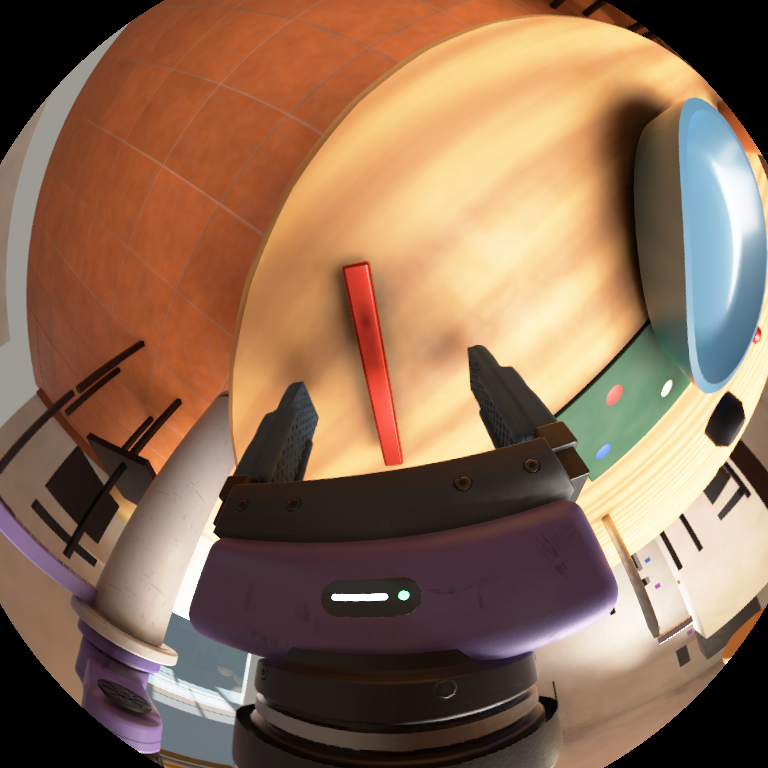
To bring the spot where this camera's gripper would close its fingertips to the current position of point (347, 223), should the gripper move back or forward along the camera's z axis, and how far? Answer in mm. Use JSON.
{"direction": "back", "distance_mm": 26}

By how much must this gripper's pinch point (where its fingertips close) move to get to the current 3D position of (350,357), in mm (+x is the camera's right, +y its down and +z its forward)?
(-24, -17, 16)

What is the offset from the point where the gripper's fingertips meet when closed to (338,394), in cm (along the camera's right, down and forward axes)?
(-3.4, 0.7, 3.0)

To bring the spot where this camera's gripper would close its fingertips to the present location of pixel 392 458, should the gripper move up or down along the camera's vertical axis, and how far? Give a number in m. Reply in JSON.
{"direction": "down", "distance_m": 0.053}

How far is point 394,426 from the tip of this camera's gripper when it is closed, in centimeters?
3.2

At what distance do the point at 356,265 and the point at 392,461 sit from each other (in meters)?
0.133

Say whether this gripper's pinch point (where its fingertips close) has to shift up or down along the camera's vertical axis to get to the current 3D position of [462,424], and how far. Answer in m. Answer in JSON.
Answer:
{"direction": "down", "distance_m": 0.031}

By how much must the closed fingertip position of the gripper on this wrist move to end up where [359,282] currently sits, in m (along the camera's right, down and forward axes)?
(-0.014, -0.051, -0.028)

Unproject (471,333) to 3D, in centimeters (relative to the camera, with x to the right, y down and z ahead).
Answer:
(5.5, -3.2, 16.1)

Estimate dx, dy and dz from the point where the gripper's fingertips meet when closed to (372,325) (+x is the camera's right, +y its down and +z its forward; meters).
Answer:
(-0.008, -0.031, -0.017)

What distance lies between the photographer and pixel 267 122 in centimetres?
52.7

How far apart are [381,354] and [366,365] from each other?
0.011m

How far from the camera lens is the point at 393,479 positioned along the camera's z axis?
0.064 m

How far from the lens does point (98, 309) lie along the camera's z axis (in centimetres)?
80.3

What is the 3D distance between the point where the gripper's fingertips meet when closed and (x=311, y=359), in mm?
55

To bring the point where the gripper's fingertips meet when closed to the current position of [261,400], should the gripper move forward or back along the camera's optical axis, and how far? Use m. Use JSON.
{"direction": "forward", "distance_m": 0.032}

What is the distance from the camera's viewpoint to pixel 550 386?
7.11 inches

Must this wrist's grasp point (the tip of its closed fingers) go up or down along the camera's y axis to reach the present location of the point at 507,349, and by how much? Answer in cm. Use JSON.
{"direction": "up", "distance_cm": 2.4}

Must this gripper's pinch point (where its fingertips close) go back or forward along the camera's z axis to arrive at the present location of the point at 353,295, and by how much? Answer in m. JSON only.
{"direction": "back", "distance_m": 0.025}
